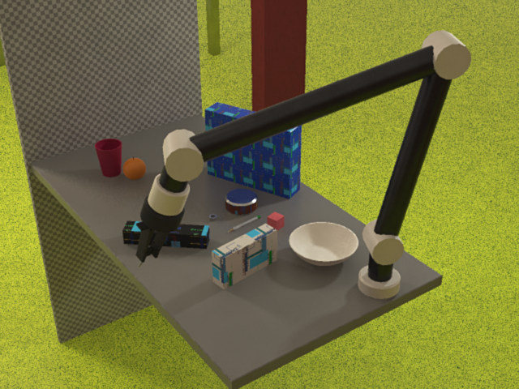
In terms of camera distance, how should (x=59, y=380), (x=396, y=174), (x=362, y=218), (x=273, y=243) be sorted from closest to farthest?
(x=396, y=174), (x=273, y=243), (x=59, y=380), (x=362, y=218)

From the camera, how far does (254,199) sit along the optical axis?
195.9 centimetres

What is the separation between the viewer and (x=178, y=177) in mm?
1378

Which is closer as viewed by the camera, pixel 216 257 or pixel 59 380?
pixel 216 257

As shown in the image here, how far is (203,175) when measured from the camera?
2.14 m

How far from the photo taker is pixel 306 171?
3577 mm

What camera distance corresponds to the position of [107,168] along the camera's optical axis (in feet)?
6.94

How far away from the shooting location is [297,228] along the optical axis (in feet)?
6.00

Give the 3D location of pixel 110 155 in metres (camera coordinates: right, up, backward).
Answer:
(-0.412, 0.109, -2.089)

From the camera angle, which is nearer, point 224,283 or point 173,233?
point 224,283

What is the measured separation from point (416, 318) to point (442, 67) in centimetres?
144.9

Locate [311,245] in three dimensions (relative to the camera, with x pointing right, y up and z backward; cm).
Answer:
(12.7, -12.5, -183.1)

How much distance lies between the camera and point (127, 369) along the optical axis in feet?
8.05

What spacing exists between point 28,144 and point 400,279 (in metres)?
1.15

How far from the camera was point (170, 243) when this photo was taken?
6.015 ft

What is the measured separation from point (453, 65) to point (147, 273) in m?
0.82

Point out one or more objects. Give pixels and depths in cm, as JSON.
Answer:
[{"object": "box", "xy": [174, 239], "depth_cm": 182.6}]

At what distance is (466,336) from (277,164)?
104.9 centimetres
